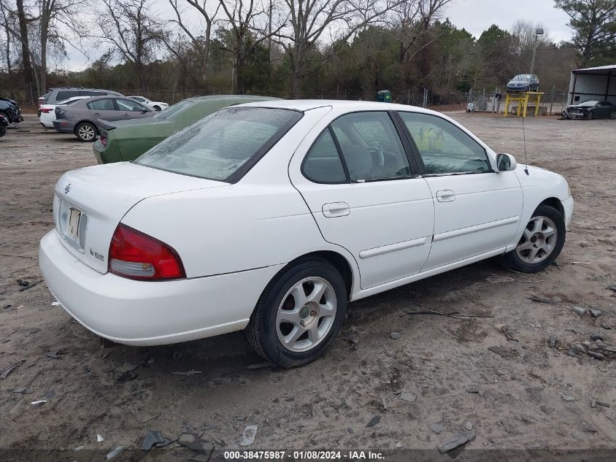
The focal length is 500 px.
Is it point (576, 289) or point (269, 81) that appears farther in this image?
point (269, 81)

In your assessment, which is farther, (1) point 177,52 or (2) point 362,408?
(1) point 177,52

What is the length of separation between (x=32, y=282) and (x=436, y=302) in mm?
3547

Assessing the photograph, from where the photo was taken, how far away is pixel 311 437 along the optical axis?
2549 mm

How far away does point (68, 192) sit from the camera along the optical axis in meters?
3.04

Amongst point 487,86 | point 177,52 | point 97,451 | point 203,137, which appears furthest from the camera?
point 487,86

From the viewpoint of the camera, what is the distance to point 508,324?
380cm

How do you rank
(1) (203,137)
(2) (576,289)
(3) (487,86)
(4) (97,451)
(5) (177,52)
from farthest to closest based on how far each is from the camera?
1. (3) (487,86)
2. (5) (177,52)
3. (2) (576,289)
4. (1) (203,137)
5. (4) (97,451)

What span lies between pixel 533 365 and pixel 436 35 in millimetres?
48461

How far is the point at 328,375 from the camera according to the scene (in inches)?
122

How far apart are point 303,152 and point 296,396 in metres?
1.45

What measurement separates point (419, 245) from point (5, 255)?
4253mm

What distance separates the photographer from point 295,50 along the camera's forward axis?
3919 centimetres

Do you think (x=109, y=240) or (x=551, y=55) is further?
(x=551, y=55)

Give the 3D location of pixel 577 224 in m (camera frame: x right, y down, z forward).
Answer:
(3.60, -0.09, 6.68)

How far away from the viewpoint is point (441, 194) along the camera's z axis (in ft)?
12.0

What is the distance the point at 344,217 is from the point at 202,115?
6.36 meters

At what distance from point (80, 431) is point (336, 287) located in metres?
1.63

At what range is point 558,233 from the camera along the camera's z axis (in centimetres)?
483

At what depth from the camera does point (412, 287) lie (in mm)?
4489

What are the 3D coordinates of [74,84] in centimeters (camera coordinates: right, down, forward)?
(-1887, -1188, 4049)

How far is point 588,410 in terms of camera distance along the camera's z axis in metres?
2.78

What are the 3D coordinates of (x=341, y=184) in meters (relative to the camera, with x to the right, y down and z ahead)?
(0.21, -0.29, 3.16)
